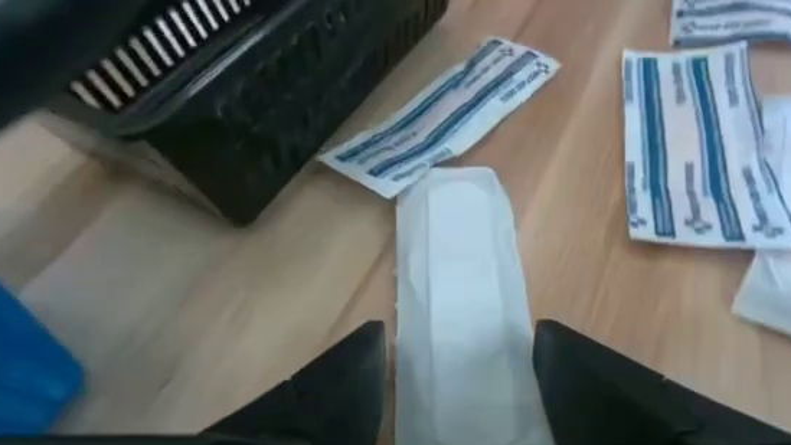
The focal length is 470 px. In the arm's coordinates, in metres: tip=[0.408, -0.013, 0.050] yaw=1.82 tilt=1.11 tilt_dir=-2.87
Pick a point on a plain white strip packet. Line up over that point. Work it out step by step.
Plain white strip packet: pixel (460, 331)
Where the gripper would land: (463, 360)
Gap right in the picture ≈ -0.001 m
Gap up in the picture ≈ 0.008 m
Picture right, in the arm's axes = (cos(yaw), sin(yaw)) = (cos(1.82), sin(1.82)) = (-0.247, 0.969)
Picture up, in the arm's axes = (-sin(yaw), cos(yaw)) = (-0.969, -0.247)
Move = gap right × picture right + gap up × picture up = -0.001 × (-0.247, 0.969) + 0.008 × (-0.969, -0.247) = (-0.008, -0.003) m
Target = tip + move = (0.408, -0.013) + (-0.008, -0.003) = (0.400, -0.016) m
Length of the move = √((-0.008)² + (-0.003)²) = 0.009 m
Lined up to begin with (within 0.02 m)? 0.009 < 0.02, so yes
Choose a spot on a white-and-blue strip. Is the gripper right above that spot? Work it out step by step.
White-and-blue strip: pixel (447, 107)
Where the gripper would land: (463, 360)
Gap right in the picture ≈ -0.001 m
Gap up in the picture ≈ 0.094 m
Picture right, in the arm's axes = (cos(yaw), sin(yaw)) = (cos(1.82), sin(1.82)) = (-0.247, 0.969)
Picture up, in the arm's axes = (-sin(yaw), cos(yaw)) = (-0.969, -0.247)
Move = gap right × picture right + gap up × picture up = -0.001 × (-0.247, 0.969) + 0.094 × (-0.969, -0.247) = (-0.091, -0.024) m
Target = tip + move = (0.408, -0.013) + (-0.091, -0.024) = (0.317, -0.037) m
Length of the move = √((-0.091)² + (-0.024)²) = 0.094 m
Lined up (within 0.02 m)? 0.094 ≥ 0.02, so no
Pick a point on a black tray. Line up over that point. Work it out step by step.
Black tray: pixel (268, 87)
Where the gripper would land: (463, 360)
Gap right in the picture ≈ -0.051 m
Gap up in the picture ≈ 0.060 m
Picture right, in the arm's axes = (cos(yaw), sin(yaw)) = (cos(1.82), sin(1.82)) = (-0.247, 0.969)
Picture up, in the arm's axes = (-sin(yaw), cos(yaw)) = (-0.969, -0.247)
Move = gap right × picture right + gap up × picture up = -0.051 × (-0.247, 0.969) + 0.060 × (-0.969, -0.247) = (-0.046, -0.064) m
Target = tip + move = (0.408, -0.013) + (-0.046, -0.064) = (0.362, -0.077) m
Length of the move = √((-0.046)² + (-0.064)²) = 0.079 m
Lined up to begin with (within 0.02 m)? 0.079 ≥ 0.02, so no
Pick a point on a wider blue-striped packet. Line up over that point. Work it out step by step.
Wider blue-striped packet: pixel (699, 144)
Where the gripper would land: (463, 360)
Gap right in the picture ≈ 0.076 m
Gap up in the picture ≈ 0.063 m
Picture right, in the arm's axes = (cos(yaw), sin(yaw)) = (cos(1.82), sin(1.82)) = (-0.247, 0.969)
Picture up, in the arm's axes = (-sin(yaw), cos(yaw)) = (-0.969, -0.247)
Move = gap right × picture right + gap up × picture up = 0.076 × (-0.247, 0.969) + 0.063 × (-0.969, -0.247) = (-0.080, 0.058) m
Target = tip + move = (0.408, -0.013) + (-0.080, 0.058) = (0.328, 0.045) m
Length of the move = √((-0.080)² + 0.058²) = 0.099 m
Lined up to begin with (within 0.02 m)? 0.099 ≥ 0.02, so no
